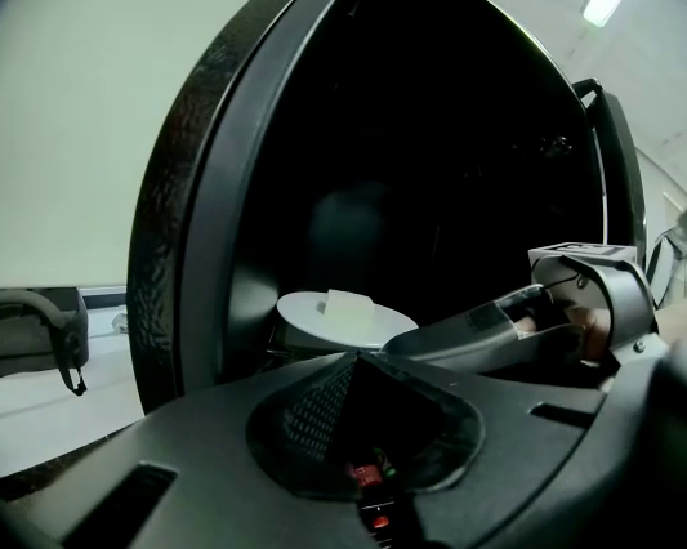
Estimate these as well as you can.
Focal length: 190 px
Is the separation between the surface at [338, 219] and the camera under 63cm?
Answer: yes
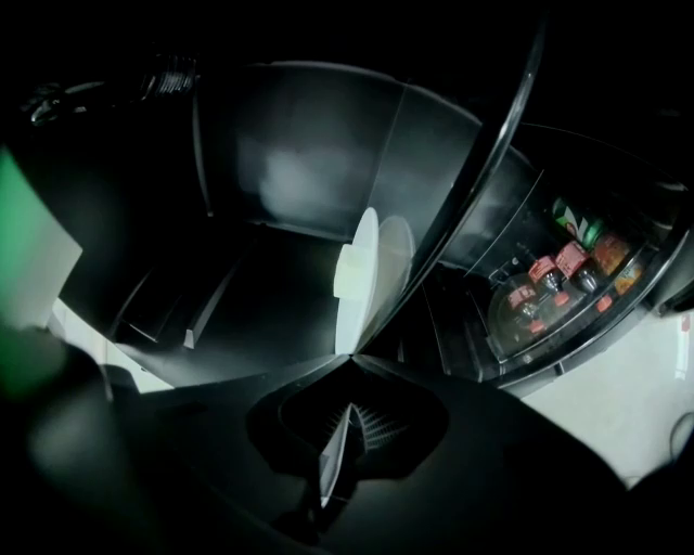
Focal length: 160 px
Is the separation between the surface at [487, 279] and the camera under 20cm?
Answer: no
